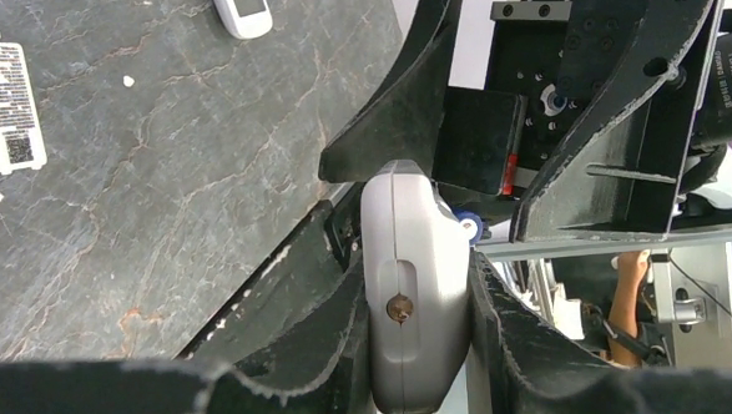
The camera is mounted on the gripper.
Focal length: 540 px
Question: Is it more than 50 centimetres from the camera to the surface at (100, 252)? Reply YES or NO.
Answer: NO.

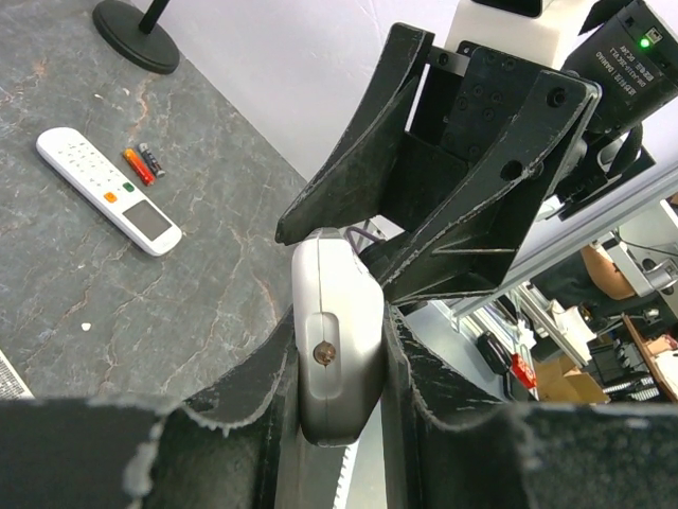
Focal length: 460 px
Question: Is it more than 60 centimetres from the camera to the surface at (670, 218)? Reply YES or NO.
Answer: YES.

